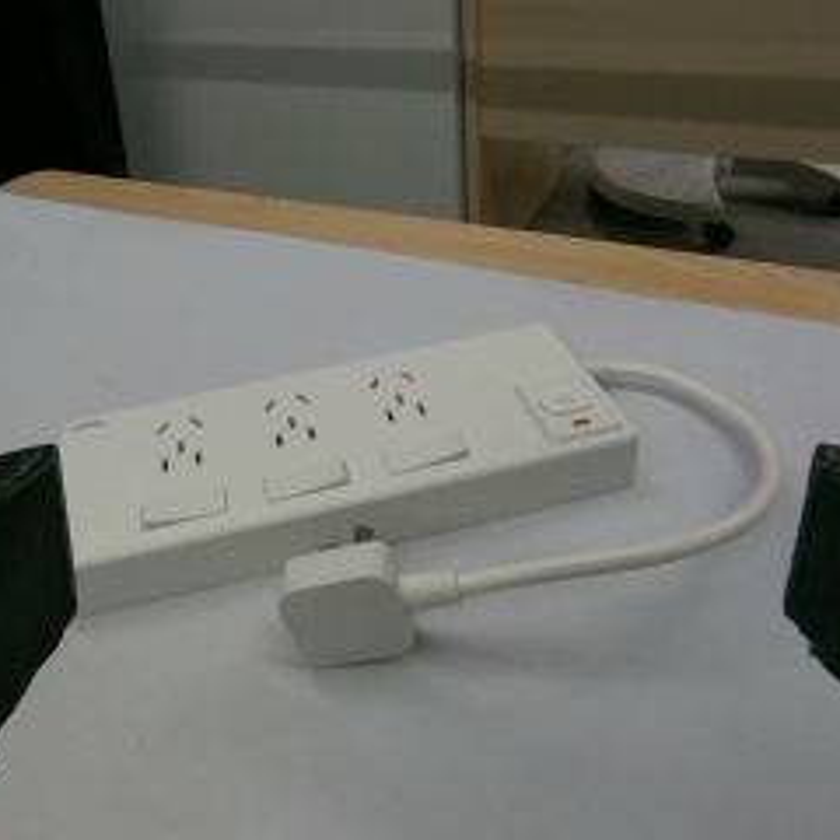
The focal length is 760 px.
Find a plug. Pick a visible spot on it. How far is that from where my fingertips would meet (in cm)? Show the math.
Where the fingertips would meet: pixel (419, 463), depth ≈ 11.2 cm
Plug: pixel (341, 603), depth ≈ 22.2 cm
Ahead = object depth - fingertip depth = 22.2 - 11.2 = 11.0 cm
Right of the fingertips ≈ -1.4 cm
Down from the fingertips ≈ 4.7 cm
Total distance = sqrt(ahead^2 + right^2 + down^2) = sqrt(11.0^2 + (-1.4)^2 + 4.7^2) = 12.0 cm
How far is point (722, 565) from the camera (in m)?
0.253
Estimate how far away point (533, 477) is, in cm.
27.3
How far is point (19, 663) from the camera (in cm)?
8.0
